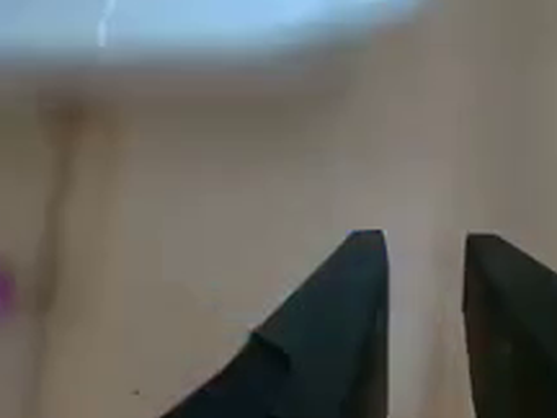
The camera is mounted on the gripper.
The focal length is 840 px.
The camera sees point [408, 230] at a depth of 23.1 cm.
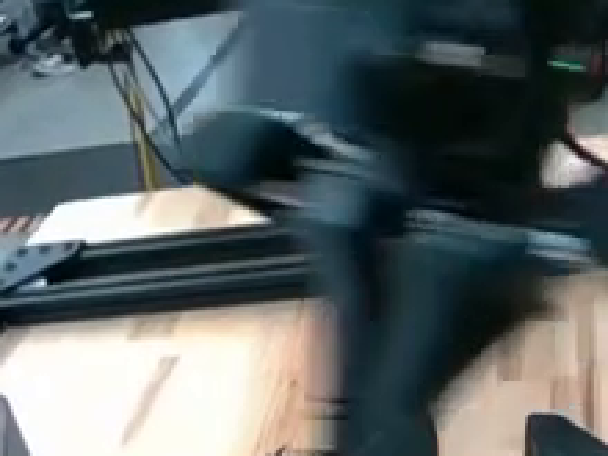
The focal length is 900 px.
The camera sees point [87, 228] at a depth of 76.6 cm.
